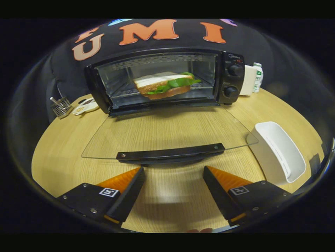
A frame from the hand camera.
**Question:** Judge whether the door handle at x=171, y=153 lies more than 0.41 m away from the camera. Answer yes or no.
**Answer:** No

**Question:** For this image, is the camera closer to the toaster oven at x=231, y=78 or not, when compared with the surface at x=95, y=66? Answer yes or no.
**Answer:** No

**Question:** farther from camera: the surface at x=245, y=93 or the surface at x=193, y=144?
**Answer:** The surface at x=245, y=93

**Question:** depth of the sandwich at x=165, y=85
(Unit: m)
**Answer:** 0.217 m

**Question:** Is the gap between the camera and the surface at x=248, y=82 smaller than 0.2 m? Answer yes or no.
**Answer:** No

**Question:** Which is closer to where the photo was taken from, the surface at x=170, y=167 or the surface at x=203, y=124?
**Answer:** The surface at x=170, y=167

